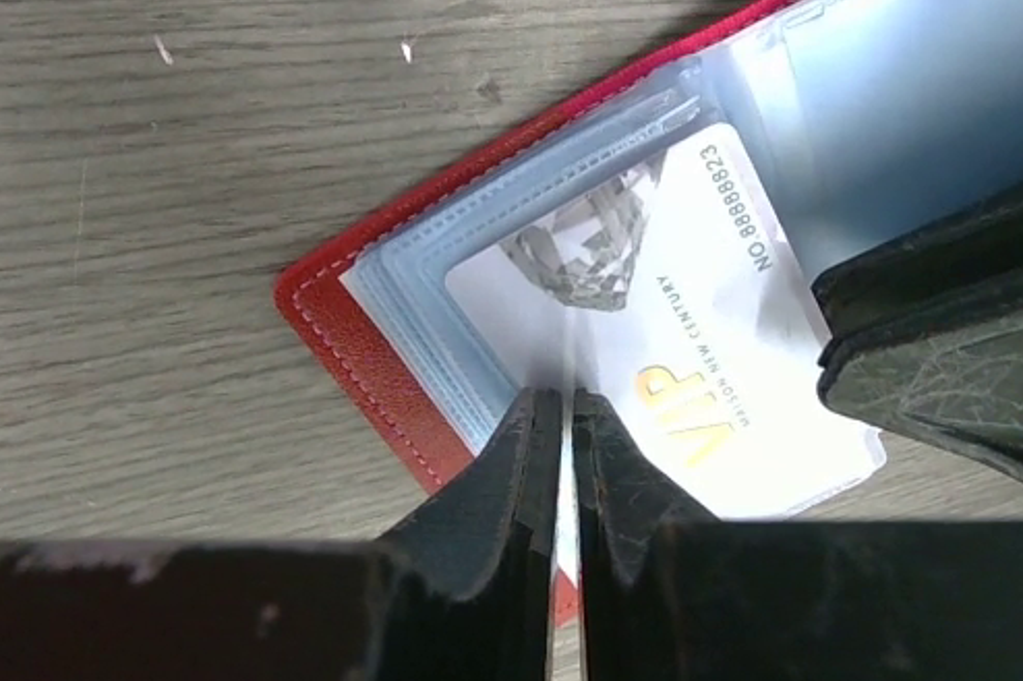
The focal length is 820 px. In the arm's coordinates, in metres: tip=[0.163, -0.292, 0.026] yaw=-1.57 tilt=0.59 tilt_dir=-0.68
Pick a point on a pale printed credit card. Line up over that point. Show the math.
Pale printed credit card: at (655, 294)
Spot straight below the gripper: (534, 372)
Offset right in the image ≈ 0.015 m
Offset up in the image ≈ 0.022 m
Image right, in the arm's axes = (cos(yaw), sin(yaw)) = (cos(-1.57), sin(-1.57)) = (0.001, -1.000)
Image up, in the arm's axes = (-sin(yaw), cos(yaw)) = (1.000, 0.001)
Move = offset right * image right + offset up * image up = 0.015 * (0.001, -1.000) + 0.022 * (1.000, 0.001) = (0.022, -0.015) m
Target = tip + move = (0.163, -0.292) + (0.022, -0.015) = (0.185, -0.307) m
Length of the move = sqrt(0.022^2 + (-0.015)^2) = 0.027 m
Already lined up (within 0.02 m)? 0.027 >= 0.02, so no
